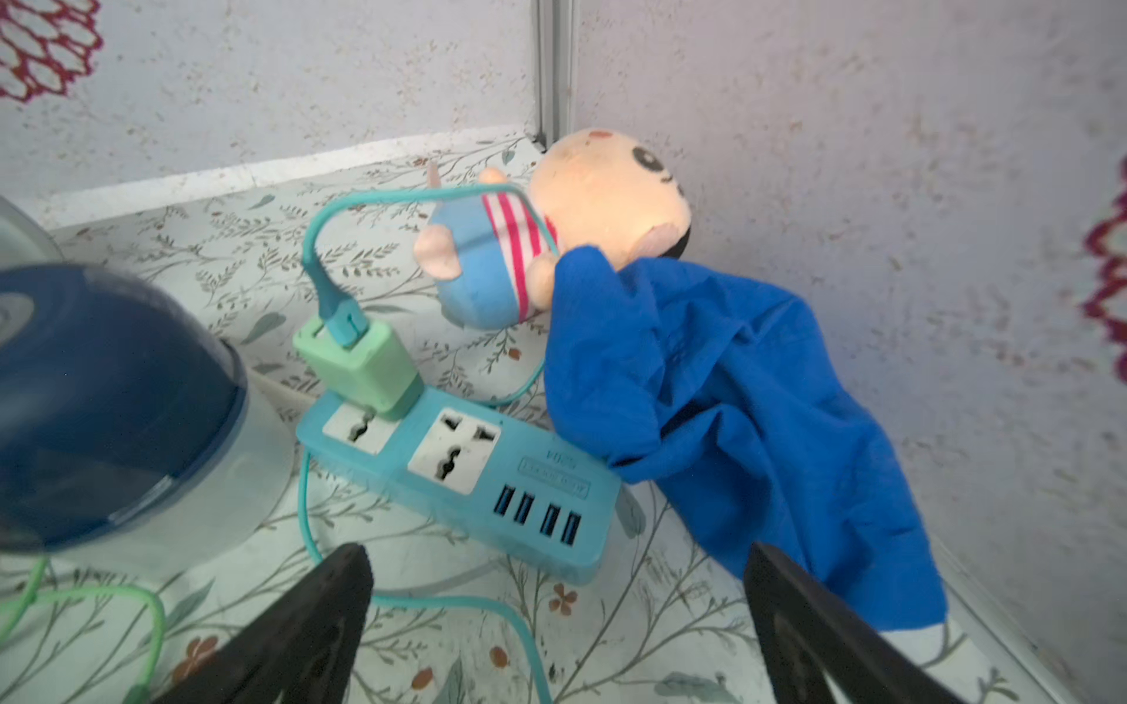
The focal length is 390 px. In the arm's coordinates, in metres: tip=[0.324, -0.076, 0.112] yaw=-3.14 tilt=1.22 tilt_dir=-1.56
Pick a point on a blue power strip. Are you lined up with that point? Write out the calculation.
Blue power strip: pixel (464, 481)
Going straight down, the gripper lands at: (565, 643)
Offset right in the image ≈ -0.045 m
Offset up in the image ≈ 0.052 m
Image right, in the arm's axes = (cos(yaw), sin(yaw)) = (cos(-3.14), sin(-3.14)) = (-1.000, -0.002)
Image up, in the arm's axes = (-sin(yaw), cos(yaw)) = (0.002, -1.000)
Move = offset right · image right + offset up · image up = -0.045 · (-1.000, -0.002) + 0.052 · (0.002, -1.000) = (0.045, -0.052) m
New position = tip + move = (0.324, -0.076) + (0.045, -0.052) = (0.369, -0.128) m
Length of the move = √(0.045² + (-0.052)²) = 0.069 m
Lined up (within 0.02 m)? 0.069 ≥ 0.02, so no
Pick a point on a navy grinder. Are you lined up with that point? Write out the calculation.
Navy grinder: pixel (103, 396)
Going straight down, the gripper lands at: (565, 643)
Offset right in the image ≈ -0.145 m
Offset up in the image ≈ 0.044 m
Image right, in the arm's axes = (cos(yaw), sin(yaw)) = (cos(-3.14), sin(-3.14)) = (-1.000, -0.002)
Image up, in the arm's axes = (-sin(yaw), cos(yaw)) = (0.002, -1.000)
Move = offset right · image right + offset up · image up = -0.145 · (-1.000, -0.002) + 0.044 · (0.002, -1.000) = (0.145, -0.044) m
New position = tip + move = (0.324, -0.076) + (0.145, -0.044) = (0.469, -0.120) m
Length of the move = √(0.145² + (-0.044)²) = 0.152 m
Lined up (within 0.02 m)? 0.152 ≥ 0.02, so no
